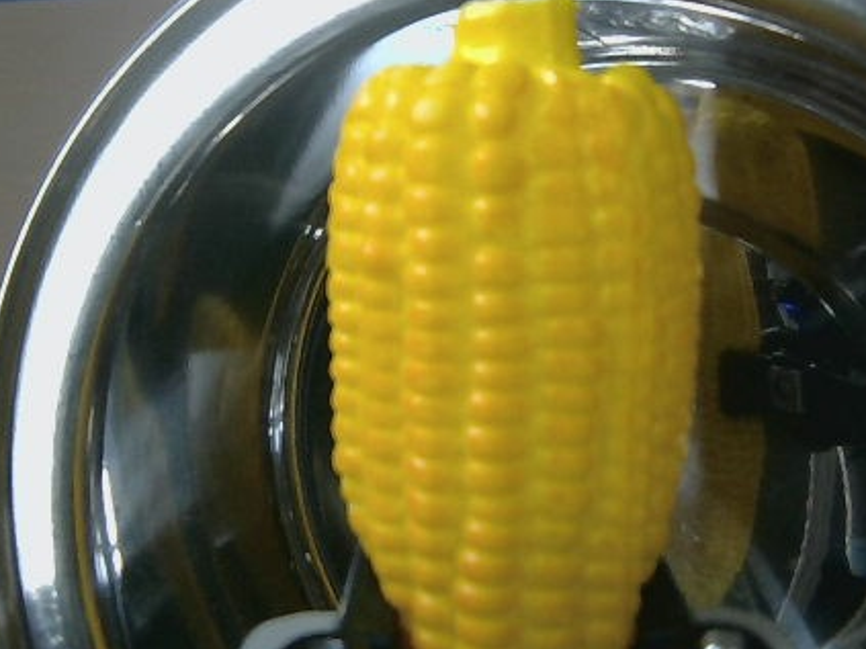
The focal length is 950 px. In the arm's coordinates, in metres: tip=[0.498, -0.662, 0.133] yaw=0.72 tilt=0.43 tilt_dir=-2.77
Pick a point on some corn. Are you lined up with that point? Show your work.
Corn: pixel (514, 224)
Going straight down, the gripper lands at: (500, 570)
Gap right in the picture ≈ 0.019 m
Gap up in the picture ≈ 0.057 m
Picture right, in the arm's axes = (cos(yaw), sin(yaw)) = (cos(0.72), sin(0.72)) = (0.752, 0.659)
Picture up, in the arm's axes = (-sin(yaw), cos(yaw)) = (-0.659, 0.752)
Move = gap right · picture right + gap up · picture up = 0.019 · (0.752, 0.659) + 0.057 · (-0.659, 0.752) = (-0.023, 0.055) m
Target = tip + move = (0.498, -0.662) + (-0.023, 0.055) = (0.475, -0.607) m
Distance to move = √((-0.023)² + 0.055²) = 0.060 m
Lined up (within 0.02 m)? 0.060 ≥ 0.02, so no
